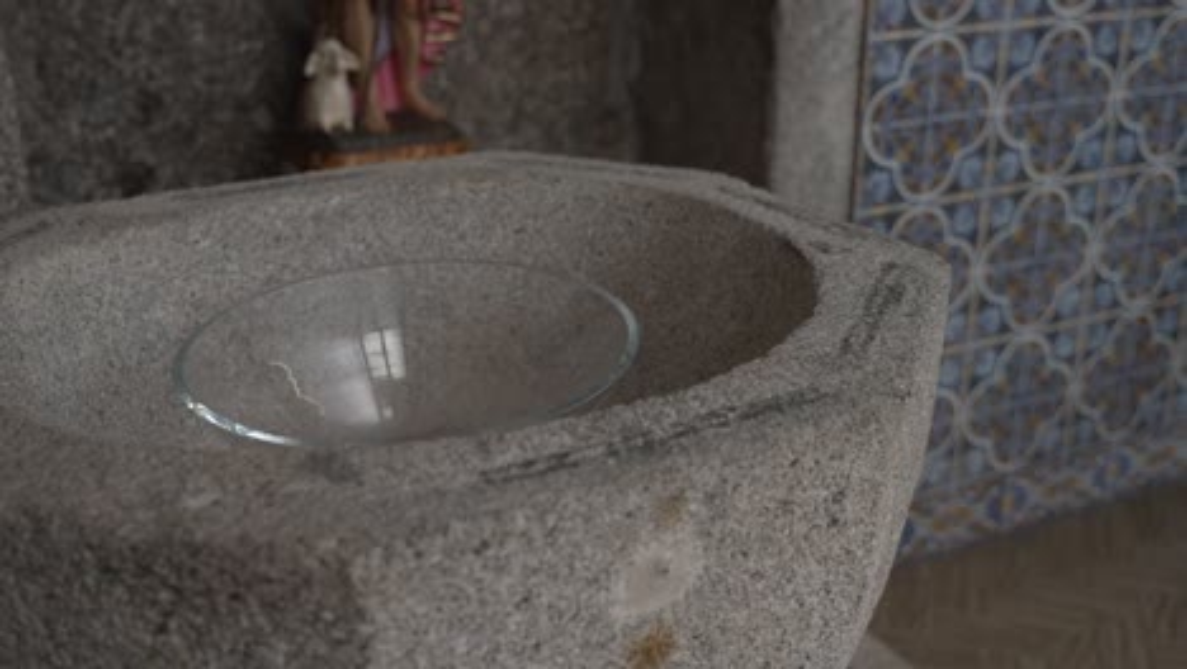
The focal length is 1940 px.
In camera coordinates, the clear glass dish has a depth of 1.53 m.
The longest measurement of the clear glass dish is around 0.36 m.
